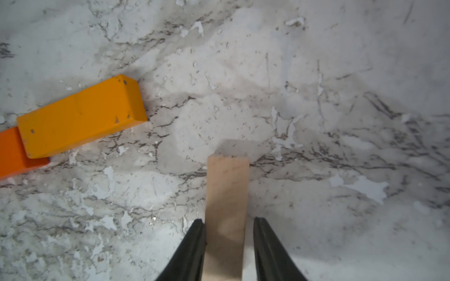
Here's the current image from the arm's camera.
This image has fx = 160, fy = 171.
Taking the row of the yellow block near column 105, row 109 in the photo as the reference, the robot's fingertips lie below it.
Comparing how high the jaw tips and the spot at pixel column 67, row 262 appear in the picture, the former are higher.
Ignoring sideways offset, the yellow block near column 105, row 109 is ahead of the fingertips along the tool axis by 3.4 cm.
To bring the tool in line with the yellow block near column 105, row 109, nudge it left.
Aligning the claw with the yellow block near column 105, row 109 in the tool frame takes 7.7 cm left and 5.9 cm up.
